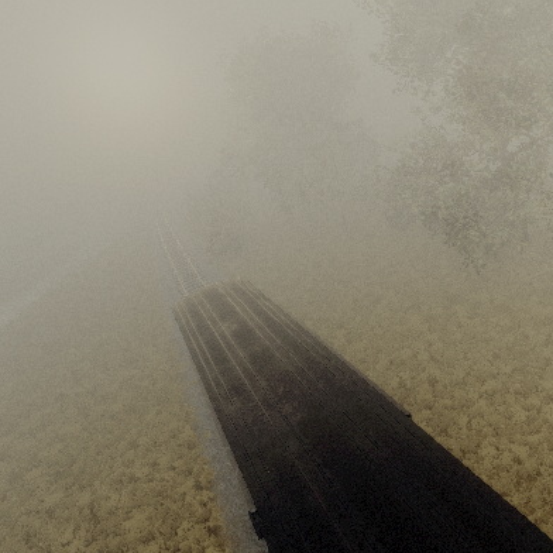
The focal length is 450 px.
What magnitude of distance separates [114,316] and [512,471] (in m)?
32.4

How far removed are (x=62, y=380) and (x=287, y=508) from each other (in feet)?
86.6

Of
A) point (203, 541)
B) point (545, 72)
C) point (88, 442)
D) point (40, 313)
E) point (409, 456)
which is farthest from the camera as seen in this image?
point (40, 313)

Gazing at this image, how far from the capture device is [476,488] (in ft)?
24.6

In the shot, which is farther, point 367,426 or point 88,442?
point 88,442

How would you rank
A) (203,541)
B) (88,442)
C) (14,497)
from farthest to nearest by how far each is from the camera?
1. (88,442)
2. (14,497)
3. (203,541)

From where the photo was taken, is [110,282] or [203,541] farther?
[110,282]

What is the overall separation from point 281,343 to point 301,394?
2865mm

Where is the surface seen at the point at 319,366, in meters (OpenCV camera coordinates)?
(1.22, 2.35, 12.31)

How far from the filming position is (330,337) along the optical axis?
2478cm

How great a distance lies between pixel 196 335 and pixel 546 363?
44.9 ft

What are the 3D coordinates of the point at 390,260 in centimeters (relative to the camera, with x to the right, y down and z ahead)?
(797, -118, 3056)

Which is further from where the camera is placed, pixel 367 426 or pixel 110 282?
pixel 110 282

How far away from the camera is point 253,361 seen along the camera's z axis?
13.5m

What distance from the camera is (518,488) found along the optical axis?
1322 centimetres

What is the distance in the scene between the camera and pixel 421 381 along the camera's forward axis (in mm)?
18965

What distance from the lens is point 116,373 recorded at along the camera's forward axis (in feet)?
95.4
